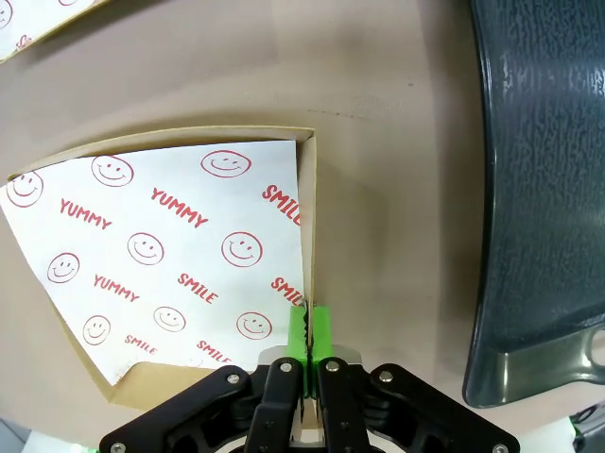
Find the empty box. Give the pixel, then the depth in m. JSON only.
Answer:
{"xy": [170, 255], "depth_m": 0.141}

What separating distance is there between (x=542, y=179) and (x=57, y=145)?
8.52 inches

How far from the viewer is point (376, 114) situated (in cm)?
11.9

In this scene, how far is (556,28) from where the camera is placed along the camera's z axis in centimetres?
9.3

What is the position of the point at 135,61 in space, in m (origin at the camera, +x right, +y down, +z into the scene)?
(-0.067, -0.068, 0.111)

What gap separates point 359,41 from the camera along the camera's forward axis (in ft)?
0.352

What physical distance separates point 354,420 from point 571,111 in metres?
0.143

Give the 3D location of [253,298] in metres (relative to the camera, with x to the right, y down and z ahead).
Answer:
(-0.024, 0.029, 0.149)

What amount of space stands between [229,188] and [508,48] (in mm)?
120

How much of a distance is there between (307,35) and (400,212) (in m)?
0.077

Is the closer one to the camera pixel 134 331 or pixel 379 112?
pixel 379 112

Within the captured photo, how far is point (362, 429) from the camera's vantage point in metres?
0.072

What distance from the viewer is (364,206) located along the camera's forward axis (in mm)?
135

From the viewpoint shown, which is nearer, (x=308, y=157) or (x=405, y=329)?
(x=308, y=157)

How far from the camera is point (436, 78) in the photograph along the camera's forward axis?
0.366ft

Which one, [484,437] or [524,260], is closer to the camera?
[484,437]

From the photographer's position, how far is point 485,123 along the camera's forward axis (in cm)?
10.9

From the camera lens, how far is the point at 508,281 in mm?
144
